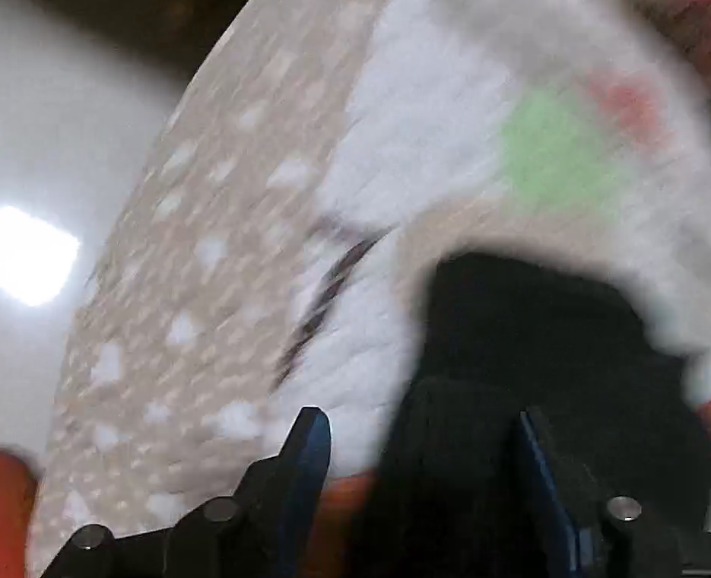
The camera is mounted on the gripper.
(1) Say whether point (180, 380) is located less than 0.2 m from the camera that shot this.
A: No
B: Yes
Solution: B
(2) Point (452, 518) further away than point (657, 52)?
A: No
B: Yes
Solution: A
(3) Could you check if point (138, 306) is closer to the camera than 0.09 m?
A: No
B: Yes
Solution: A
(4) how far apart point (138, 306) and point (657, 52)
A: 0.42 m
B: 0.67 m
C: 0.16 m
D: 0.26 m
Solution: A
(5) Who is nearer to the camera, point (449, 488) or point (230, 241)?
A: point (230, 241)
B: point (449, 488)
Solution: B
